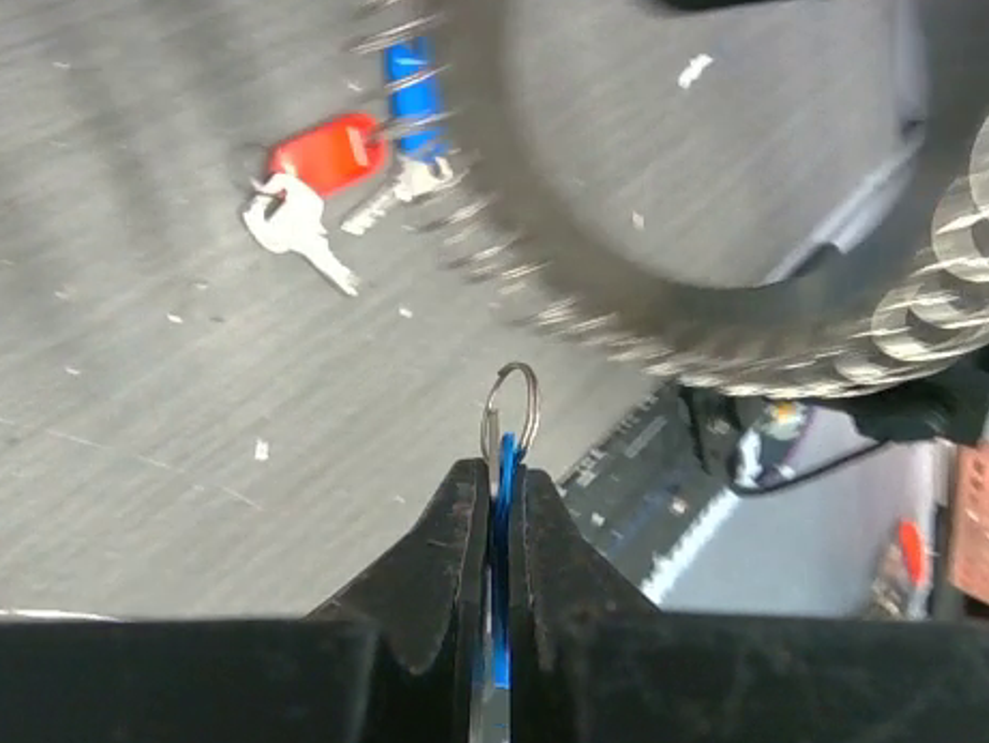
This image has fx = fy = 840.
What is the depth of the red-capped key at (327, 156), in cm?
29.3
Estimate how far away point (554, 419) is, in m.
0.418
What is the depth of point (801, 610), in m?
0.696
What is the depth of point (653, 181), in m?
0.443
